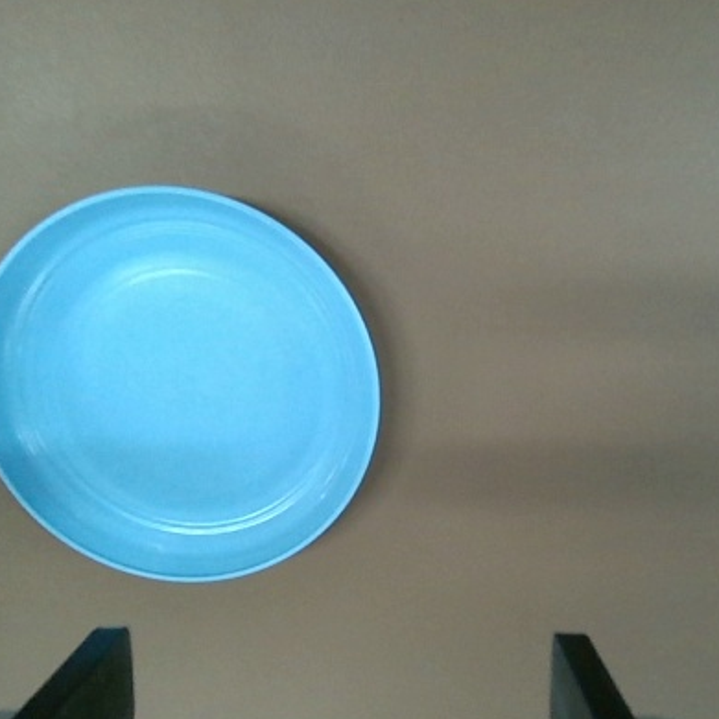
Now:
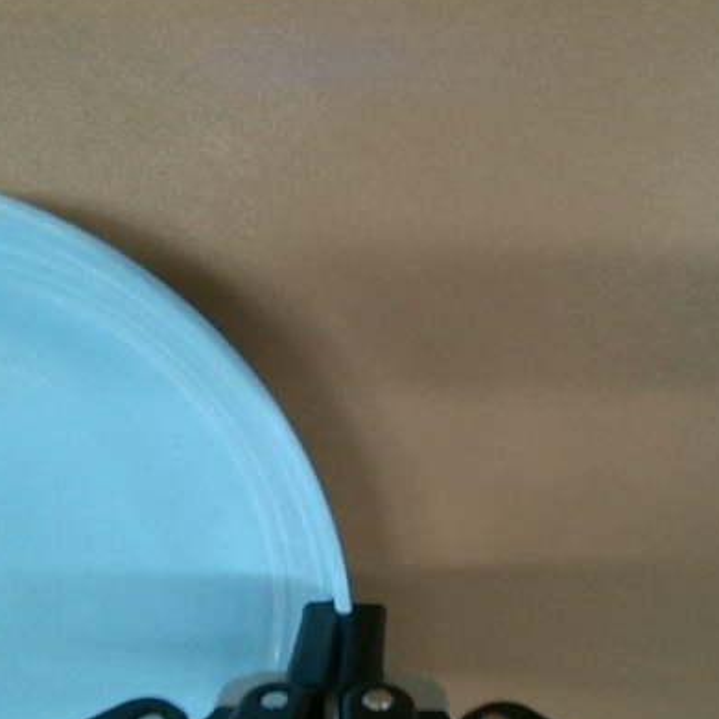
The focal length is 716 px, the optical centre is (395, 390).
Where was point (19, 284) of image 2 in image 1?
[226, 208]
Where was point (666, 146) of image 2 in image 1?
[521, 148]
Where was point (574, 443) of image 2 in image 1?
[481, 288]
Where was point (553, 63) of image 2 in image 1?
[470, 110]
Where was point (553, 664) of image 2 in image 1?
[473, 401]
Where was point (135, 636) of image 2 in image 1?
[269, 384]
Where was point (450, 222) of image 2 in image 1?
[423, 182]
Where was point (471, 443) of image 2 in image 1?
[432, 288]
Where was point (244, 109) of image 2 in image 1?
[329, 129]
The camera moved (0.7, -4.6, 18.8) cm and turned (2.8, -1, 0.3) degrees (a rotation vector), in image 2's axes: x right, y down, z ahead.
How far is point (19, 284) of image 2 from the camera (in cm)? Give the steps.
Match in image 1: (226, 208)
Lens distortion: small
Without the rotation = (226, 208) rotated by (-2.8, 1, -0.3) degrees = (240, 246)
Shift in x = 240 - 19 = 221 px
Pixels from centre = 240 - 395 = -155 px
Depth = (focal length * move right - pixels from centre * move ahead) / shift = (716 * 0.7 - (-155) * 18.8) / 221 = (501.2 - (-2914)) / 221 = 3415.2 / 221 = 15.5 cm
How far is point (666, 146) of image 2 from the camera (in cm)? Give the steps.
Match in image 1: (521, 148)
Lens distortion: small
Without the rotation = (521, 148) rotated by (-2.8, 1, -0.3) degrees = (531, 185)
Shift in x = 531 - 666 = -135 px
Pixels from centre = 531 - 395 = 136 px
Depth = (focal length * move right - pixels from centre * move ahead) / shift = (716 * 0.7 - 136 * 18.8) / (-135) = (501.2 - 2556.8) / (-135) = -2055.6 / (-135) = 15.2 cm
